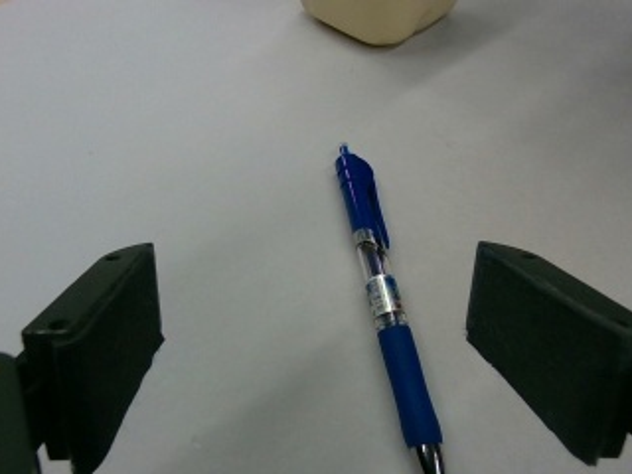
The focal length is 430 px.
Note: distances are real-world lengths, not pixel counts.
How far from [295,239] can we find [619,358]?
0.13 metres

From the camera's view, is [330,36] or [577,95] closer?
[577,95]

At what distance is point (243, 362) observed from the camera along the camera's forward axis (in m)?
0.16

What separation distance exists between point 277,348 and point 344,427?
1.41 inches

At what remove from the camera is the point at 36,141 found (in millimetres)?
220

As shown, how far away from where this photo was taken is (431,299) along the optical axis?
17.3 centimetres

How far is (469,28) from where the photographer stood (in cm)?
28.7

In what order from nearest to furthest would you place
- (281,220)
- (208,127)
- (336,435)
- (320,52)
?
(336,435) < (281,220) < (208,127) < (320,52)

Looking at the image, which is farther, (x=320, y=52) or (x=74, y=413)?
(x=320, y=52)

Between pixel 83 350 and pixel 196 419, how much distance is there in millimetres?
93

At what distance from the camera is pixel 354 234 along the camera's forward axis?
182mm

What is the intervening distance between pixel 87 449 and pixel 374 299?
0.11 meters

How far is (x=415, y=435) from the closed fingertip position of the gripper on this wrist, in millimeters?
66

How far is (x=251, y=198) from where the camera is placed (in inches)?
7.88

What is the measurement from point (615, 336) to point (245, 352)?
0.12 metres

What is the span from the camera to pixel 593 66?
0.868 feet

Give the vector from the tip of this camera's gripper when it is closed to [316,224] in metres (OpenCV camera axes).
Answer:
(0.000, -0.013, 0.079)

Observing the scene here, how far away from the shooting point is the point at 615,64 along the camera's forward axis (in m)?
0.27

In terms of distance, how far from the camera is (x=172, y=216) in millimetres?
193

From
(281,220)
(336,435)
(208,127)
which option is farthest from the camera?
(208,127)

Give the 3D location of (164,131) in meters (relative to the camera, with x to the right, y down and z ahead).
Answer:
(-0.082, -0.057, 0.226)

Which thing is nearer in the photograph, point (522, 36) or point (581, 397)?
point (581, 397)

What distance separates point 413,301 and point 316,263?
41 mm

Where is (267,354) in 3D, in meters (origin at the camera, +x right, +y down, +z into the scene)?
(-0.018, 0.044, 0.158)

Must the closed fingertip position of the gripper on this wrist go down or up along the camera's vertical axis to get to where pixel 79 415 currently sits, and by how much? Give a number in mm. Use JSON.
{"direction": "down", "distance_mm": 21}

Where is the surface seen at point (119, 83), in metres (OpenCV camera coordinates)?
(-0.119, -0.093, 0.249)

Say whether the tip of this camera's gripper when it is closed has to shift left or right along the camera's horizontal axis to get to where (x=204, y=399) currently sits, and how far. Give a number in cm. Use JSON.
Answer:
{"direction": "left", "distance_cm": 3.9}
